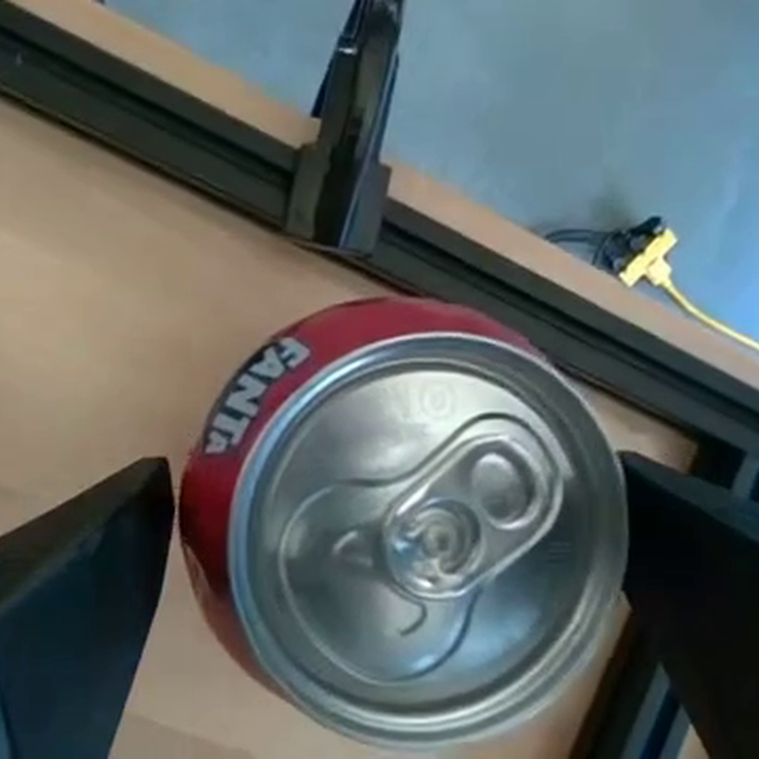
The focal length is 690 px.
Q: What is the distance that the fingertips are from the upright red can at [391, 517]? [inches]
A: 0.9
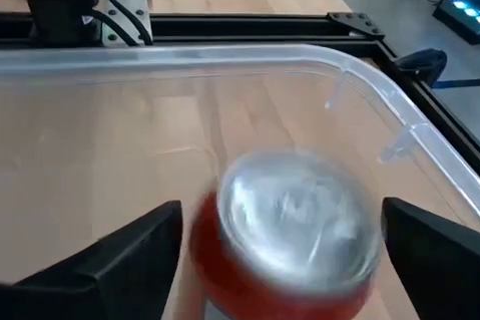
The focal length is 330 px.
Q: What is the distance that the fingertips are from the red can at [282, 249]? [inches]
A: 1.0
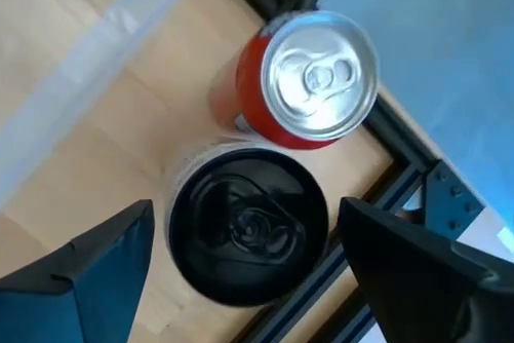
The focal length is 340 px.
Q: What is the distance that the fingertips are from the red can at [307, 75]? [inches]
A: 2.8
